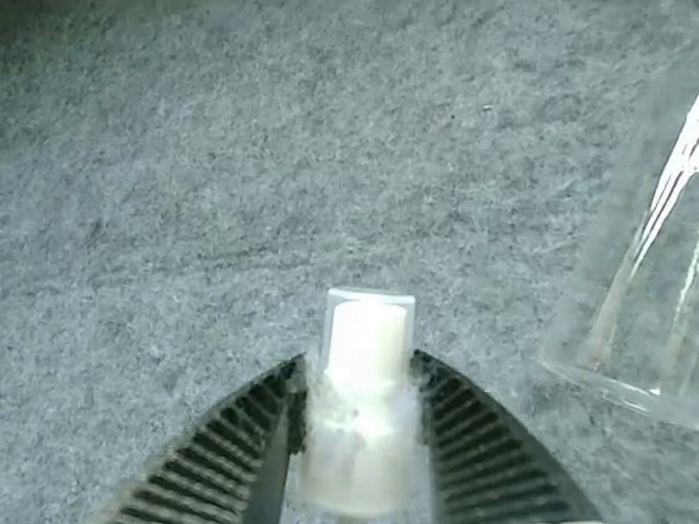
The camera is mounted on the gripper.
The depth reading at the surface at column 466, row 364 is 193 mm.
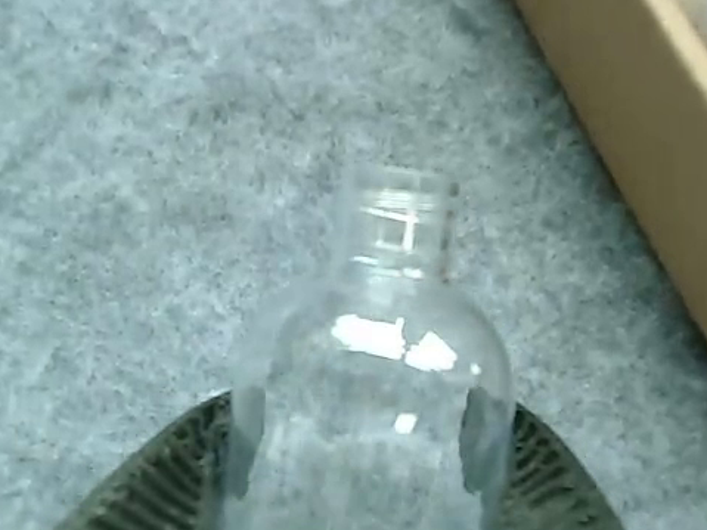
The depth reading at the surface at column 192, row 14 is 167 mm.
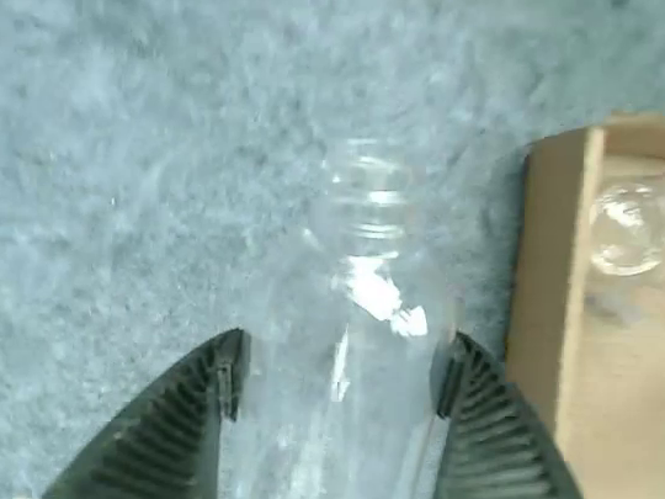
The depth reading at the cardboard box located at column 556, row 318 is 187 mm.
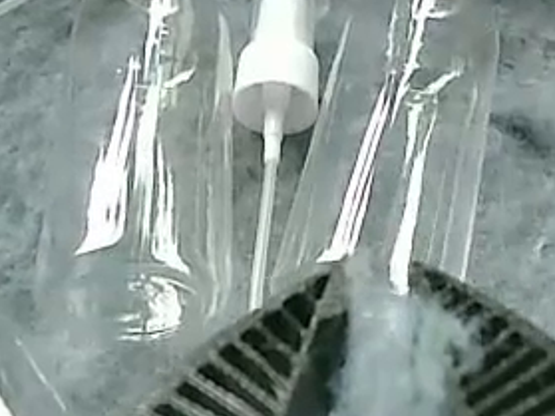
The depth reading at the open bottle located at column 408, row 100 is 248 mm.
